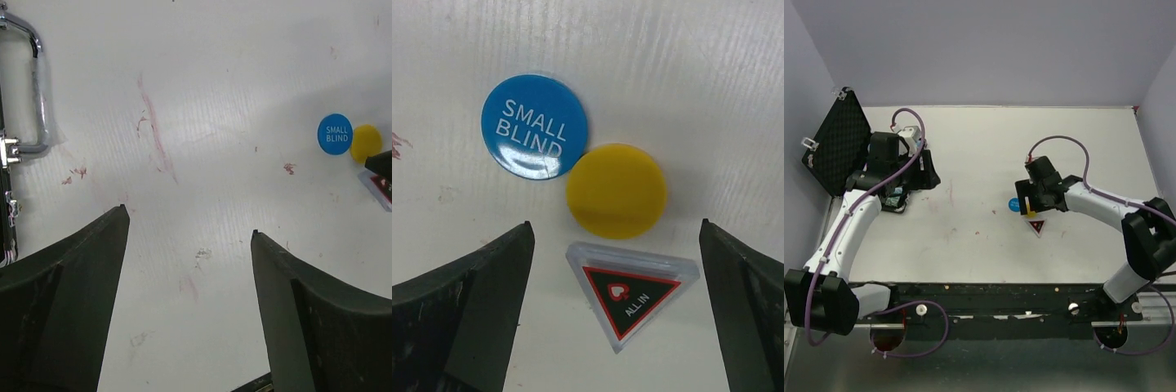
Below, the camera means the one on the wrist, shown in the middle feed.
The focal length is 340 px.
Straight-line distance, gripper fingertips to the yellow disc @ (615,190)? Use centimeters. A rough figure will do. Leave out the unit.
3
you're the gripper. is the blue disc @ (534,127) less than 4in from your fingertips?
yes
